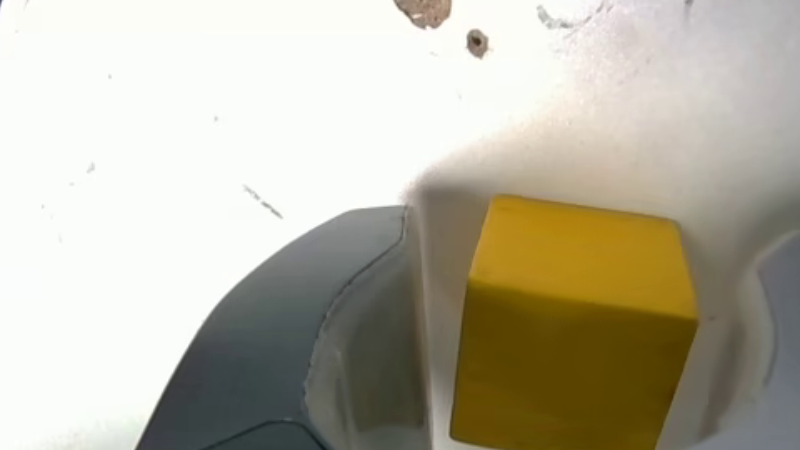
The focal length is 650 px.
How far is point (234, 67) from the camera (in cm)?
14.8
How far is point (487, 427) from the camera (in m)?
0.130
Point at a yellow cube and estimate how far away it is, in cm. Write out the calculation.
Pixel: (574, 330)
Opposite edges: (462, 318), (688, 352)
Apparent size = sqrt((688 - 462)^2 + (352 - 318)^2) = 229 px
Physical size ≈ 4.0 cm
Depth = focal length * physical size / apparent size = 650 * 4.0 / 229 = 11.4 cm
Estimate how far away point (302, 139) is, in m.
0.154
